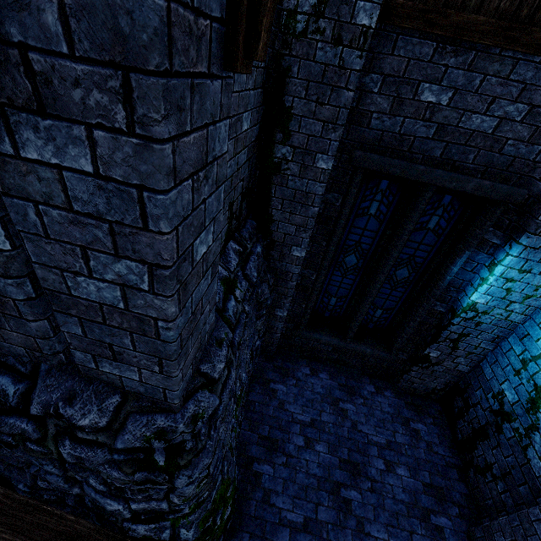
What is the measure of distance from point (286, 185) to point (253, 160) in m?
0.59

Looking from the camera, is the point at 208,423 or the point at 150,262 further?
the point at 208,423

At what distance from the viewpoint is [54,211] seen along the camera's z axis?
1.19 m

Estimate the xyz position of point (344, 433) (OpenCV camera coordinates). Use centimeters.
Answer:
(143, 315, 523)

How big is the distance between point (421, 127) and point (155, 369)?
13.3 ft

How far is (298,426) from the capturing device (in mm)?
5184

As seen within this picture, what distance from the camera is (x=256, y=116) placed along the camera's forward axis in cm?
334

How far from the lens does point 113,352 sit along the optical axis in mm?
1776

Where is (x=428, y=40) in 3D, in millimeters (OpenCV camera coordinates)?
(1767, -2568, 3016)

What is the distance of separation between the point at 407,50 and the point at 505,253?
3106mm

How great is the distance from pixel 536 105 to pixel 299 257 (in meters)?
3.44

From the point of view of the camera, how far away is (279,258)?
4.71 meters

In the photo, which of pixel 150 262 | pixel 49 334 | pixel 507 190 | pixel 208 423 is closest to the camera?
pixel 150 262

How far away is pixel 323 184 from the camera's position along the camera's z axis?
387cm

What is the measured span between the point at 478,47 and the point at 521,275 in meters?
3.14

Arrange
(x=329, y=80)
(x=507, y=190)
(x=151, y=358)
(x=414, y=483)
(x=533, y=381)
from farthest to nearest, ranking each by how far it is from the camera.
(x=414, y=483)
(x=533, y=381)
(x=507, y=190)
(x=329, y=80)
(x=151, y=358)

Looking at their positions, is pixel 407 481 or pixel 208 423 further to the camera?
pixel 407 481

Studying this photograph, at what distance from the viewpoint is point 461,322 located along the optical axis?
4.77 meters

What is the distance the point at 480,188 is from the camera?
364 centimetres

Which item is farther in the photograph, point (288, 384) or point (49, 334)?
point (288, 384)

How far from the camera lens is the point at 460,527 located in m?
4.38

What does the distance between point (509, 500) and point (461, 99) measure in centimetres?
578

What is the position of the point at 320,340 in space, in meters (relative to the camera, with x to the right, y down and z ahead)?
(1.10, 1.53, 5.93)
